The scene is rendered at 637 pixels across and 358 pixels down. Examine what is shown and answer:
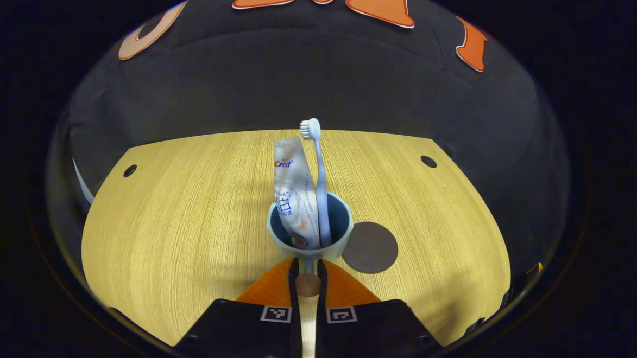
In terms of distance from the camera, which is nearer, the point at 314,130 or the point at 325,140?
the point at 314,130

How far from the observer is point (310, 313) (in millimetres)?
148

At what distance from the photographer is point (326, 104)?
0.387 metres

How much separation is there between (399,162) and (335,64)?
0.304 metres

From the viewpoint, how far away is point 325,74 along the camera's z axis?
316 millimetres

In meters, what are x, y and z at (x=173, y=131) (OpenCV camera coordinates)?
(-0.387, -0.153, 0.330)

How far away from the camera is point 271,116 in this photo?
0.384 m

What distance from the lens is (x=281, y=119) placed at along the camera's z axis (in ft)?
1.304

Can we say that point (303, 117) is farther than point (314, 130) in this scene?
Yes

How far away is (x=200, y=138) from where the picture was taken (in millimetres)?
403

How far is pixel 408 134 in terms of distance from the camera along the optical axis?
516mm

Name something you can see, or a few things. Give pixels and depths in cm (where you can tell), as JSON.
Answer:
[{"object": "pale green cup", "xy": [334, 250], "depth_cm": 13.8}, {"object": "white toothpaste tube", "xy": [292, 195]}, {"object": "wooden desktop", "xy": [188, 213], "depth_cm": 23.2}, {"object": "light blue toothbrush", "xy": [320, 186]}, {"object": "dark round coaster", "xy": [369, 247], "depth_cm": 23.1}]

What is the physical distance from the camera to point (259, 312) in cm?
5.7

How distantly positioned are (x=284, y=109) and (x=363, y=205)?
29.9 centimetres

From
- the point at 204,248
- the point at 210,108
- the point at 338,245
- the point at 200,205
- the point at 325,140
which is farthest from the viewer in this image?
the point at 325,140

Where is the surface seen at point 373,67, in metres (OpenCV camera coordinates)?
(0.132, -0.295, 0.310)

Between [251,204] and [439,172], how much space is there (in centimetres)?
47.1

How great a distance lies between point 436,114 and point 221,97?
619mm
